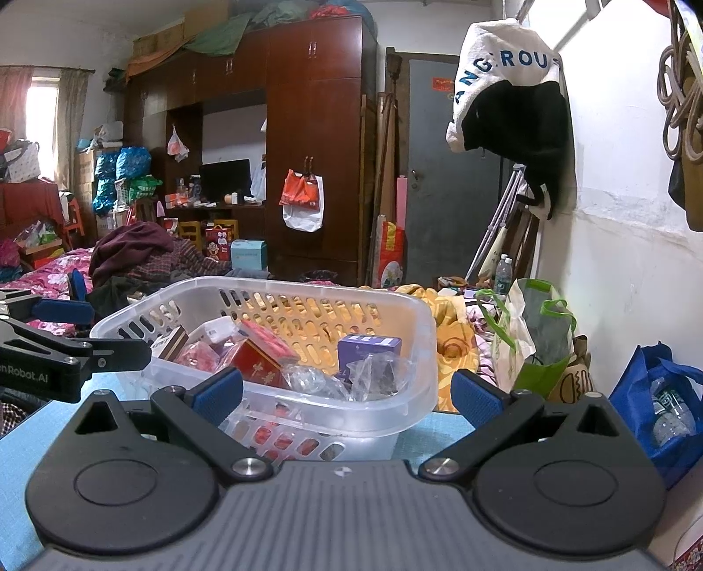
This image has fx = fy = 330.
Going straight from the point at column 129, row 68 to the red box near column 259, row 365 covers 405 centimeters.
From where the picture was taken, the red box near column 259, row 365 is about 26 centimeters away.
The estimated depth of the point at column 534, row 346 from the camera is 60 centimeters.
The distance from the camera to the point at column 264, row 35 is 201 centimeters.
